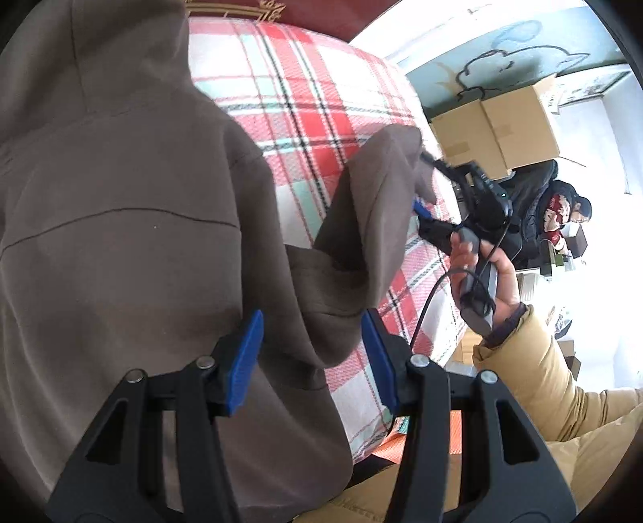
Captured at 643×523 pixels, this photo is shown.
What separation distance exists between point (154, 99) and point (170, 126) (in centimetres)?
2.8

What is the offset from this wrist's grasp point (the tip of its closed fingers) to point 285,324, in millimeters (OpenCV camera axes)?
(-20, 2, 20)

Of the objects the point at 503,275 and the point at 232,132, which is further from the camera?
the point at 503,275

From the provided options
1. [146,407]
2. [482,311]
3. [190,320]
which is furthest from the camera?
[482,311]

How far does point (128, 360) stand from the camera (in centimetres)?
9.4

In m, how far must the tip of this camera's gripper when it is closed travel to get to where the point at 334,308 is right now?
0.048

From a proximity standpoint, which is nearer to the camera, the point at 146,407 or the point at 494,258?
the point at 146,407

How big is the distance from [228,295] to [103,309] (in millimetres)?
71

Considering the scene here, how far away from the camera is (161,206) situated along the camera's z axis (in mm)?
113

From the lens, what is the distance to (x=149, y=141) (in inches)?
4.30

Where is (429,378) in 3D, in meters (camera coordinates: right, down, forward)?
(0.033, 0.034, 0.065)

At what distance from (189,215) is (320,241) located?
4.50 inches

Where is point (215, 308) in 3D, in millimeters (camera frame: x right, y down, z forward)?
(-56, 24, 128)

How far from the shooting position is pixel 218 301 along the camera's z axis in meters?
0.130

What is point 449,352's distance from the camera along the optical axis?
0.375 meters

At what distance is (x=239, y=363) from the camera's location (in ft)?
0.255

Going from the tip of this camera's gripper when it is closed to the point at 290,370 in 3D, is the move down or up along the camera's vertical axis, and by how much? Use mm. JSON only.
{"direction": "down", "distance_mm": 39}

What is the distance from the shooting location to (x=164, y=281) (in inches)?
4.38

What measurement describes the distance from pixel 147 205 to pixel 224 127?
75mm

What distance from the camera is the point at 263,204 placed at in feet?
0.515

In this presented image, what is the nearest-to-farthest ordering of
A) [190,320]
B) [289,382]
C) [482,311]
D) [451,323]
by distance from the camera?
[190,320]
[289,382]
[482,311]
[451,323]

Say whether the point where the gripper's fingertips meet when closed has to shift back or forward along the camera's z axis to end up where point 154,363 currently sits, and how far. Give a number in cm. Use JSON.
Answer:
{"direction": "back", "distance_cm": 2.8}

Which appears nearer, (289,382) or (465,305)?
(289,382)

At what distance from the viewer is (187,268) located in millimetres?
120

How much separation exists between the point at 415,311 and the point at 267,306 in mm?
231

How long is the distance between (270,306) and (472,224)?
0.278 meters

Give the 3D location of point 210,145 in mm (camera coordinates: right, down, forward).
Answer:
(-66, -71, 133)
